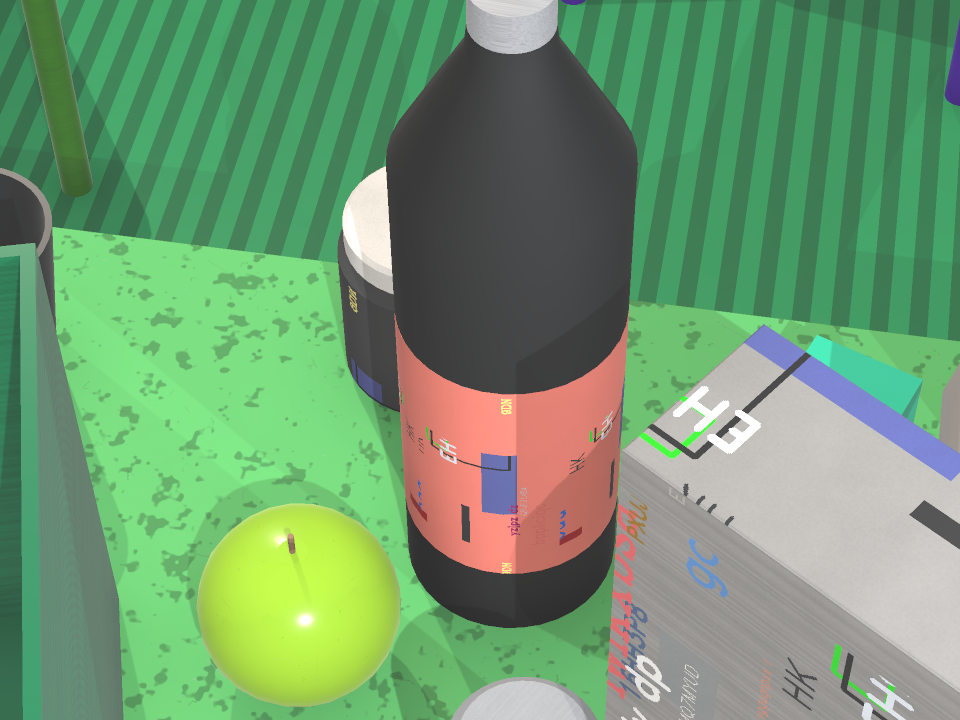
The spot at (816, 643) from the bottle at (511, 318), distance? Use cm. 23
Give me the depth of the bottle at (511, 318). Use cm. 80
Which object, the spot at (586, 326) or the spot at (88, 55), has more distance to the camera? spot at (88, 55)
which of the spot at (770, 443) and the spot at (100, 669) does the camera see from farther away spot at (100, 669)
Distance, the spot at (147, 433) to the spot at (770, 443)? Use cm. 46
